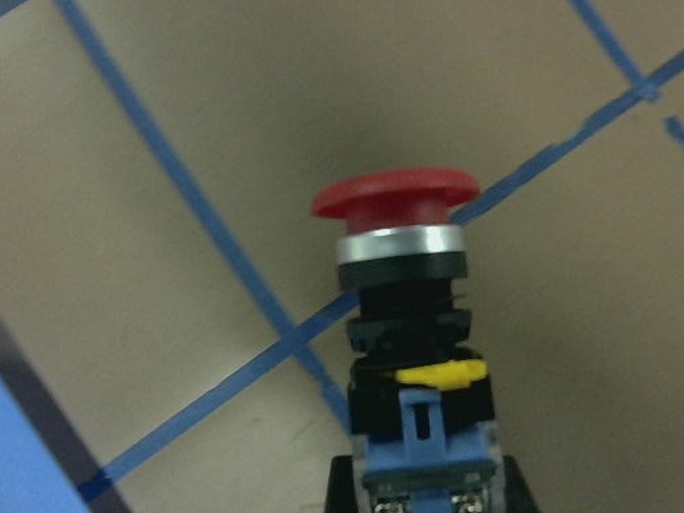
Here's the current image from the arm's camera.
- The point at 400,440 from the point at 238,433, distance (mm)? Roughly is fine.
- My estimate is 212 mm.
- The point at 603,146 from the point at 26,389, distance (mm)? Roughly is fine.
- My estimate is 333 mm.
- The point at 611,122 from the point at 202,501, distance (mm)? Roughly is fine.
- My estimate is 301 mm.
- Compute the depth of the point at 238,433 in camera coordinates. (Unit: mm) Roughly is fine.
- 319 mm, roughly.
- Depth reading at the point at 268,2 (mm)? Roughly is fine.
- 350 mm or so.
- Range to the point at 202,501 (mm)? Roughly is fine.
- The point at 202,501 sits about 314 mm away.
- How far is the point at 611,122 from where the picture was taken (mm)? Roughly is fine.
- I'd say 347 mm.
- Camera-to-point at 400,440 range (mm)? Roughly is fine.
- Its depth is about 124 mm.
